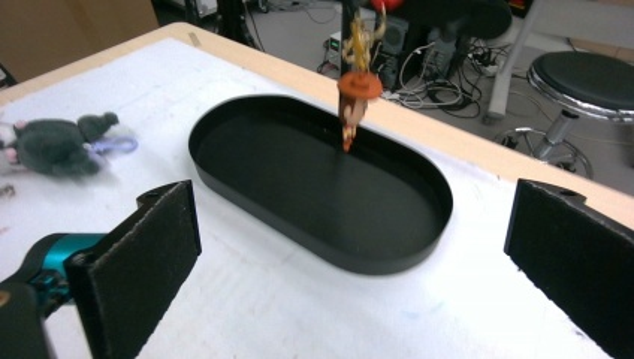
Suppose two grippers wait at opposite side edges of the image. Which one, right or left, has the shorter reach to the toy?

left

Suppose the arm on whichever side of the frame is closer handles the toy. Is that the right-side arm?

no

